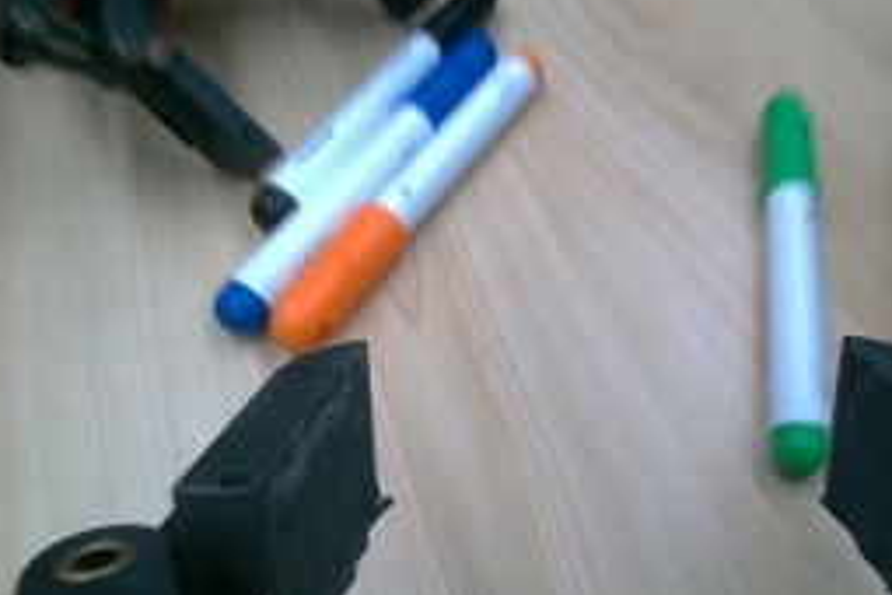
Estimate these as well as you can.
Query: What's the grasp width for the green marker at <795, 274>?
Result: 1.5 cm.
